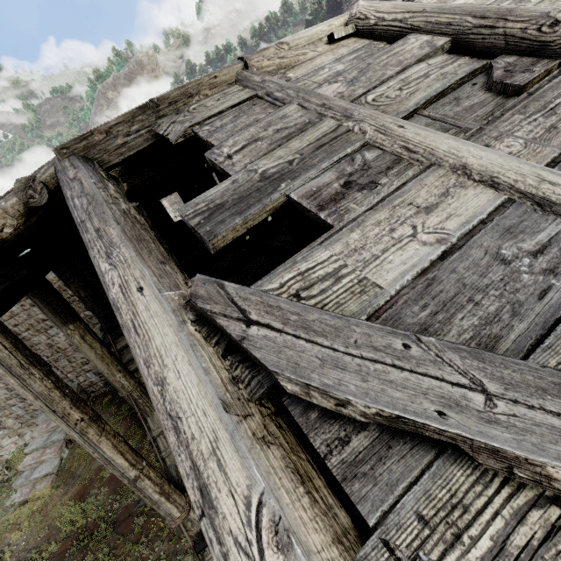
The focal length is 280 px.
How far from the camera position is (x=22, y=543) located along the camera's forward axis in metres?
11.5

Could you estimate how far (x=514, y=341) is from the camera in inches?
53.7

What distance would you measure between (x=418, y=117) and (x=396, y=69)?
2.99 feet

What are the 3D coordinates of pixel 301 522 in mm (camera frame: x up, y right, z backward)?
(-902, 80, -1044)

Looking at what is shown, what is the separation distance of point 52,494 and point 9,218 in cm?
1628

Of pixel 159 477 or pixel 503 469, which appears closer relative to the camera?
pixel 503 469

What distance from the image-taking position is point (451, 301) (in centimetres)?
154

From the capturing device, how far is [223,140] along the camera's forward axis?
3025 mm

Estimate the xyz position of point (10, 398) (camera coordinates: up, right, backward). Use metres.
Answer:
(-7.19, -16.49, -17.11)

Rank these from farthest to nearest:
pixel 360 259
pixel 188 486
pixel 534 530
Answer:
1. pixel 360 259
2. pixel 188 486
3. pixel 534 530

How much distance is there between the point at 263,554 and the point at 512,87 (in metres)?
3.92

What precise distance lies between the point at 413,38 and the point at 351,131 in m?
2.08

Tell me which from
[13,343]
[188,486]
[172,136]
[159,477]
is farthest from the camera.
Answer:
[159,477]

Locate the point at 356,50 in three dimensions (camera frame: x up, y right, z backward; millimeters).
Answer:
(3201, 1055, -3902)

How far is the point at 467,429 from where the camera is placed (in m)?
1.03

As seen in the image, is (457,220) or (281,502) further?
(457,220)

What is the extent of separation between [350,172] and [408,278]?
3.84 ft

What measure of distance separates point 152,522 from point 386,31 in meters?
14.3

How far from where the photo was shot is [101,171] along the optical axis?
3.18 m

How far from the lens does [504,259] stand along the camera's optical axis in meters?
1.64

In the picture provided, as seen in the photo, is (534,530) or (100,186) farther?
(100,186)

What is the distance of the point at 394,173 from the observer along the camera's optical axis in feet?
7.54

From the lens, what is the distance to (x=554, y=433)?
1015 millimetres
